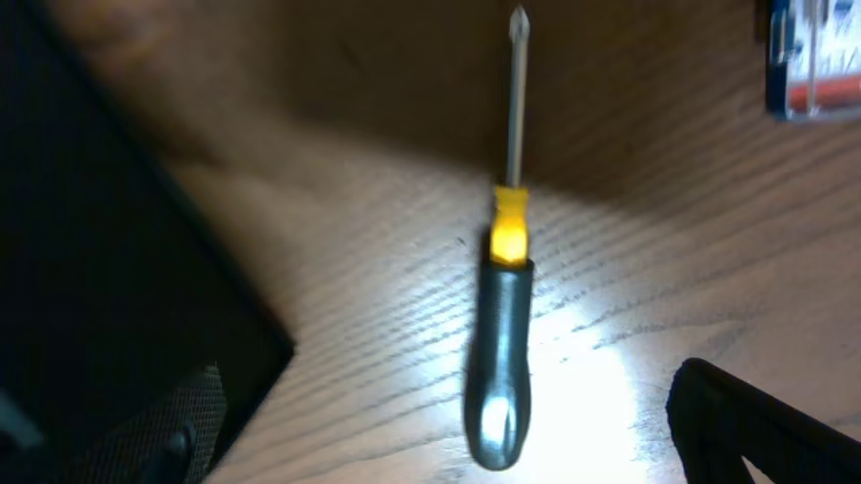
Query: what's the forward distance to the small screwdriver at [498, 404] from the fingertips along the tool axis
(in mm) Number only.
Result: 36
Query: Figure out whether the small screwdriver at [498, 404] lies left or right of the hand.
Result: right
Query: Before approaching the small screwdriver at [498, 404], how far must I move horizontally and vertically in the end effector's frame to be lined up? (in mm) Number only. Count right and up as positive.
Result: (24, -38)
